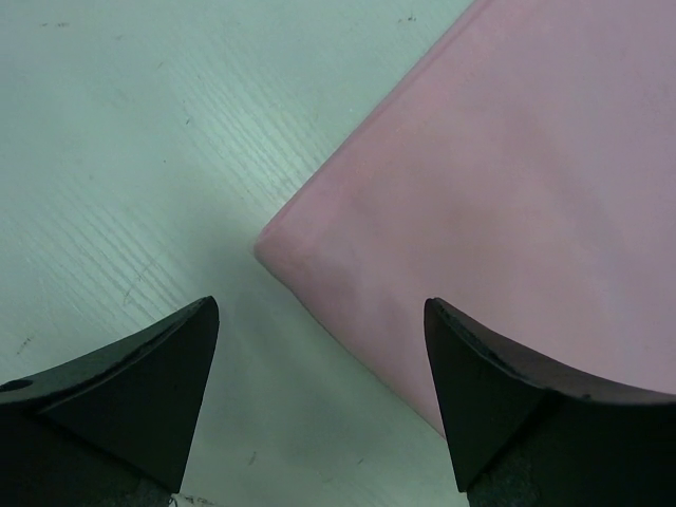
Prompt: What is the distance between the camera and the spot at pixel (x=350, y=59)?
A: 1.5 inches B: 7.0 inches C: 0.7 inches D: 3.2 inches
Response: B

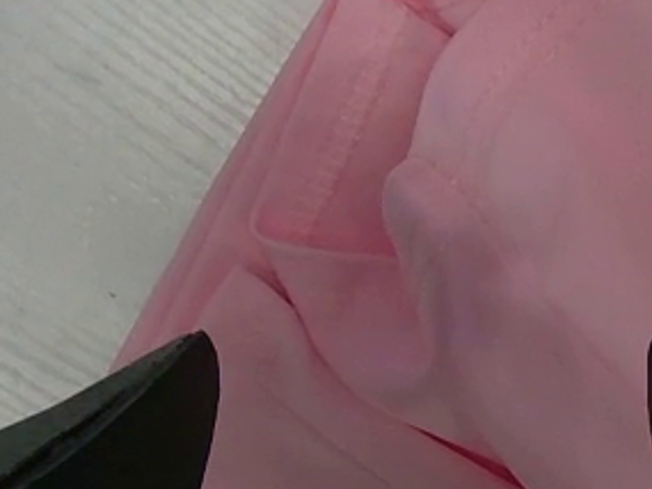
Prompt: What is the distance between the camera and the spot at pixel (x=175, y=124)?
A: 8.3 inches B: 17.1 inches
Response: A

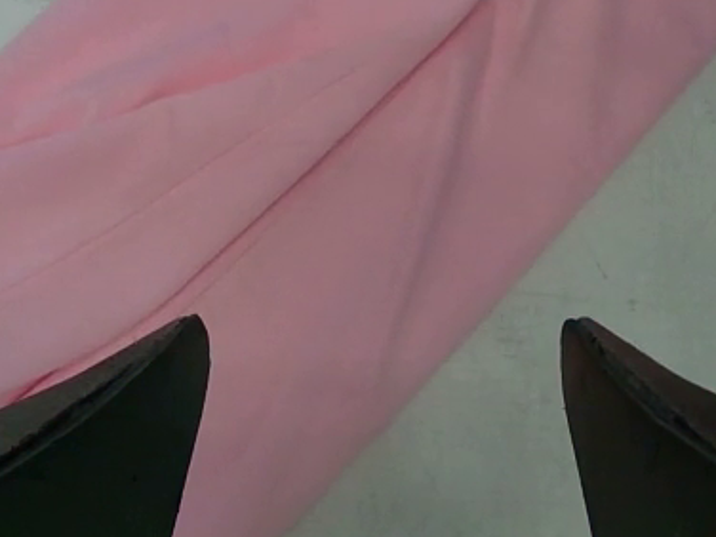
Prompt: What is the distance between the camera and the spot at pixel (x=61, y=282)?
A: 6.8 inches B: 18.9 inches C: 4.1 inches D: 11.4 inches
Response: D

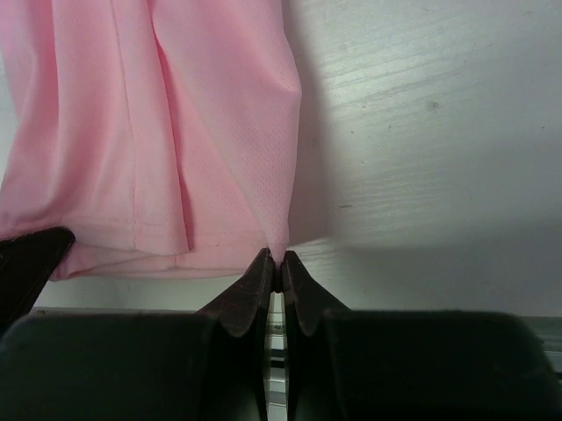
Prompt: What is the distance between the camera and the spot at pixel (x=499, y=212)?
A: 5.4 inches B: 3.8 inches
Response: A

